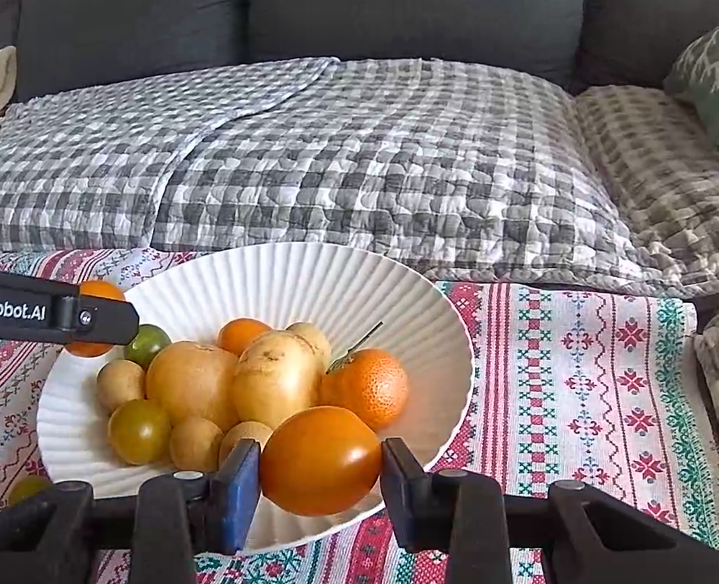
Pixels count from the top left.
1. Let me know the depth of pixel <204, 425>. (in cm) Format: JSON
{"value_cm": 21}
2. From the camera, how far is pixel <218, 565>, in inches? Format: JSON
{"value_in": 8}
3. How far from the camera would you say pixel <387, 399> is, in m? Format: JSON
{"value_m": 0.21}
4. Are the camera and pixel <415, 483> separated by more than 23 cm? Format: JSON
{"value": false}
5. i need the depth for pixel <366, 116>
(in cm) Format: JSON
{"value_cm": 49}
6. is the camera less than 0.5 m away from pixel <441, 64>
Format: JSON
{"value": false}
